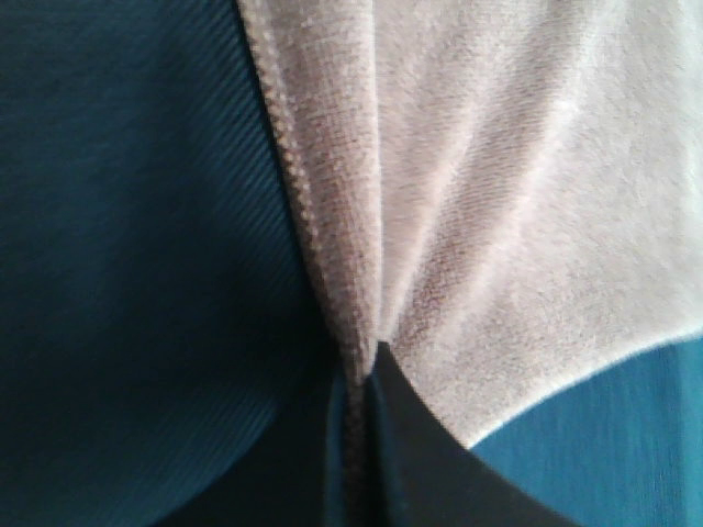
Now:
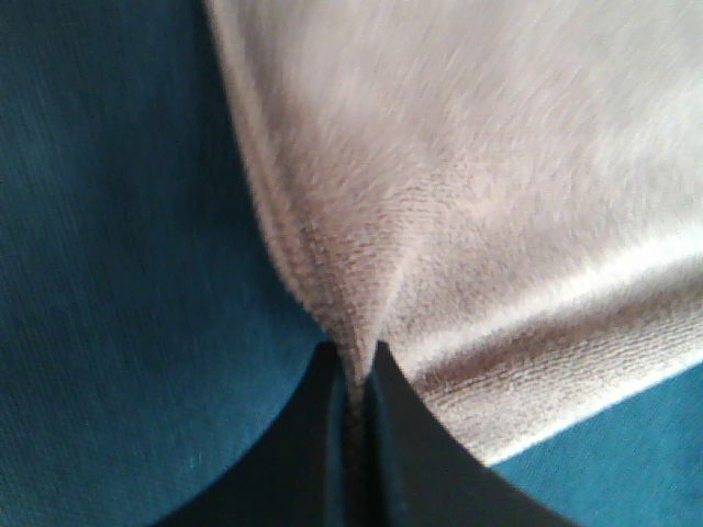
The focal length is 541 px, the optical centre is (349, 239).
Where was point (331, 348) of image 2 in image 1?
on the gripper
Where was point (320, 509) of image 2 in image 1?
on the gripper
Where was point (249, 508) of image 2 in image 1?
on the gripper
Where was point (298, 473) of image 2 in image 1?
on the gripper
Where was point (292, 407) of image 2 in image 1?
on the gripper
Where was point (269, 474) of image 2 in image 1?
on the gripper
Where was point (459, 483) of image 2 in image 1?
on the gripper
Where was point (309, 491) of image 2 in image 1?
on the gripper
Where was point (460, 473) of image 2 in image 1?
on the gripper
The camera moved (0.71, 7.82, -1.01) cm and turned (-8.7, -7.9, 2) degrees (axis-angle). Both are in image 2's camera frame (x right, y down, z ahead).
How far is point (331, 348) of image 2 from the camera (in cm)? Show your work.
Match in image 1: it moves with the camera, so can't triangulate
Estimated depth ~ 11.1 cm
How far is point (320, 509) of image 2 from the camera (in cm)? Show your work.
Match in image 1: it moves with the camera, so can't triangulate
Estimated depth ~ 6.1 cm
